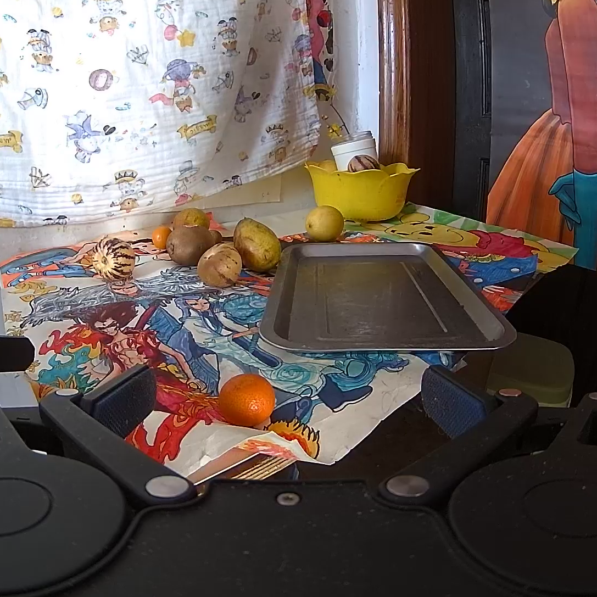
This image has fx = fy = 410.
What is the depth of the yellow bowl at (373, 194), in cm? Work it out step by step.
Real size ≈ 16.7 cm
Opposite edges: (314, 189), (406, 193)
Apparent size = √((406 − 314)² + (193 − 189)²) = 92 px
Depth = focal length × real size / apparent size = 410 × 16.7 / 92 = 74.4 cm
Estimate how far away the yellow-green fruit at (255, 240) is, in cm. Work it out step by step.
Real size ≈ 6.9 cm
Opposite edges: (244, 218), (269, 269)
Apparent size = √((269 − 244)² + (269 − 218)²) = 57 px
Depth = focal length × real size / apparent size = 410 × 6.9 / 57 = 49.6 cm
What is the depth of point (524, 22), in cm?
70.7
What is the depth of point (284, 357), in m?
0.30
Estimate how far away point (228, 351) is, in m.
0.31
